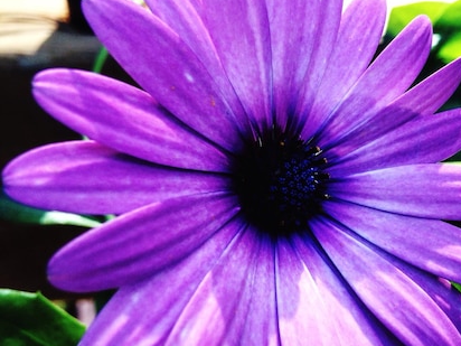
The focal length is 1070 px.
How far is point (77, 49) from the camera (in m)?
0.21
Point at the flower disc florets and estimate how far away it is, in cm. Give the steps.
Pixel: (280, 181)
Opposite edges: (274, 128), (283, 233)
Span in pixels = sqrt((283 - 274)^2 + (233 - 128)^2) = 105 px
Actual span: about 1.4 cm
Depth = focal length * actual span / span in pixels = 1070 * 1.4 / 105 = 14.3 cm
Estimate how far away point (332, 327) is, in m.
0.13
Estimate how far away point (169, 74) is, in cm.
12.4
